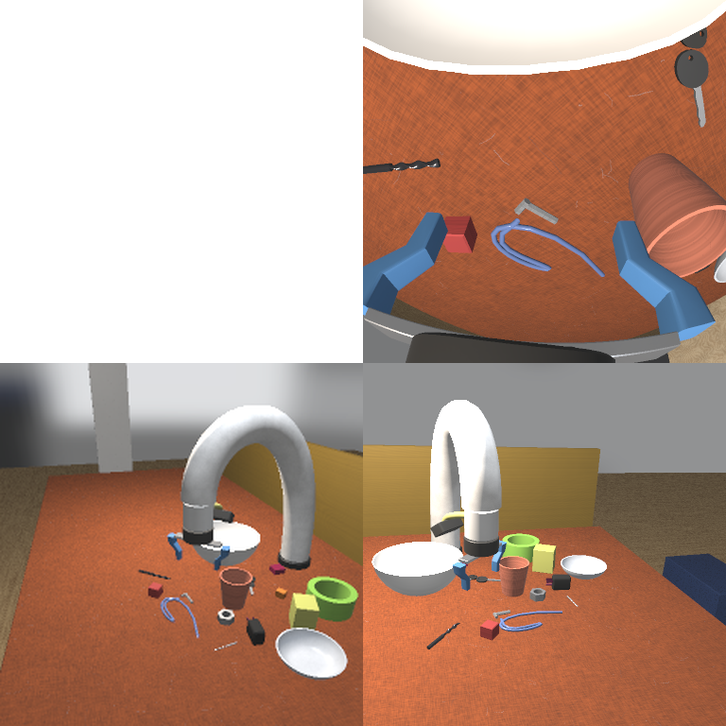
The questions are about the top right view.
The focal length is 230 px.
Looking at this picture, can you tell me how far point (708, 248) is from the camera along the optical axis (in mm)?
136

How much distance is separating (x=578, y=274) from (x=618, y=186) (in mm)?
134

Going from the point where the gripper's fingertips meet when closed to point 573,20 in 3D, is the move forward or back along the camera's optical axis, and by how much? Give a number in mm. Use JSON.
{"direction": "back", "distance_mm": 28}

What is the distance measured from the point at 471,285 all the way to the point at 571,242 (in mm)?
166

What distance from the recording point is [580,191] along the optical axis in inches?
7.52

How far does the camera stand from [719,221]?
130 mm

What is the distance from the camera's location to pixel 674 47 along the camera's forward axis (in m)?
0.12

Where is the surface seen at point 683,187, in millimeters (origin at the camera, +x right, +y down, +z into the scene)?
(82, 4, 121)

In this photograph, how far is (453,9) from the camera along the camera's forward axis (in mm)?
89

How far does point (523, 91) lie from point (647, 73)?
0.277ft

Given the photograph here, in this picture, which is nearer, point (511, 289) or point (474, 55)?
point (474, 55)

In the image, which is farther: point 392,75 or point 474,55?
point 392,75

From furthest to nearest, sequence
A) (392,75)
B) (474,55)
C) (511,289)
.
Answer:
(511,289) → (392,75) → (474,55)

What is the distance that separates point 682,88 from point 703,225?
102 mm

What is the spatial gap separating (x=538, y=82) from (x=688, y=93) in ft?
0.36

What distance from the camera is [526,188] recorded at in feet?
0.62

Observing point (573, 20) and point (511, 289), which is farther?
point (511, 289)

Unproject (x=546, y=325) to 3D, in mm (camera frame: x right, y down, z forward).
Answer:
(3, 266, 374)

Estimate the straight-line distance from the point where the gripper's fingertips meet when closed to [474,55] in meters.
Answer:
0.08

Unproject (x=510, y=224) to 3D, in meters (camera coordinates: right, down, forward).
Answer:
(-0.031, 0.039, 0.209)

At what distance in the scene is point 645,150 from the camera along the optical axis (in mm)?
167

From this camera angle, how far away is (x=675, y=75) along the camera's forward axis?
13.2 centimetres

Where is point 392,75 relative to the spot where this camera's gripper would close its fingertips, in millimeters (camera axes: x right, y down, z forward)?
(-103, -102, 16)

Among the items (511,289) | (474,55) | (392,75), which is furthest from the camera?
(511,289)

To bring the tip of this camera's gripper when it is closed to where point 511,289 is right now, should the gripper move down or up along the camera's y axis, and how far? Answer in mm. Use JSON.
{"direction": "down", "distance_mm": 122}

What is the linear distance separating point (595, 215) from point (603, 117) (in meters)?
0.09

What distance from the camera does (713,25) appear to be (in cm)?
10.6
